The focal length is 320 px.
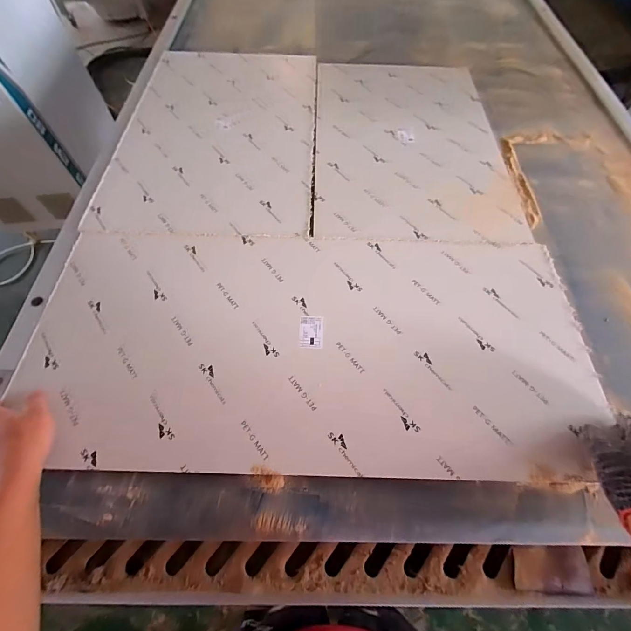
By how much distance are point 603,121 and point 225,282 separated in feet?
3.773

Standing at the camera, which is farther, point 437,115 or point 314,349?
point 437,115

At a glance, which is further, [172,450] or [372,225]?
[372,225]

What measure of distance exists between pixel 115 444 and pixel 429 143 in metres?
0.932

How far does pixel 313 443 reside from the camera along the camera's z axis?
1.543 ft

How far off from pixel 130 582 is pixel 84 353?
0.384m

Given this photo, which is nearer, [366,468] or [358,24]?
[366,468]

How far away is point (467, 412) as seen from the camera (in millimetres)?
492

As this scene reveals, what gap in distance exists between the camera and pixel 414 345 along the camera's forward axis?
54.5cm

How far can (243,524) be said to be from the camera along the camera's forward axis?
1.450 feet

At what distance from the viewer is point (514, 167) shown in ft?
2.644

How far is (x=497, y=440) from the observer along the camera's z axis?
1.561 feet

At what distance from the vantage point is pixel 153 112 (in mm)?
861

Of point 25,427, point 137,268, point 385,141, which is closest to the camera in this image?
point 25,427

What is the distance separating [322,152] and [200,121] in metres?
0.346

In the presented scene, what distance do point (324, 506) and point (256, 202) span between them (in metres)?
0.596

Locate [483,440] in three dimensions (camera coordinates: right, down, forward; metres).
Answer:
(0.253, 0.187, 0.475)

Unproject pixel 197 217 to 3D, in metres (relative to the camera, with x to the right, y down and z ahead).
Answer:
(-0.252, -0.209, 0.678)

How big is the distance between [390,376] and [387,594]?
355 millimetres

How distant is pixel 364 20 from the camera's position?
46.54 inches

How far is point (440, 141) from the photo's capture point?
81.9cm

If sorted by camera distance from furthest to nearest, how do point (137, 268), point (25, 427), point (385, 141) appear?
point (385, 141) → point (137, 268) → point (25, 427)

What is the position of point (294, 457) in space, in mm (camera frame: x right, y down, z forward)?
(-30, 207, 461)
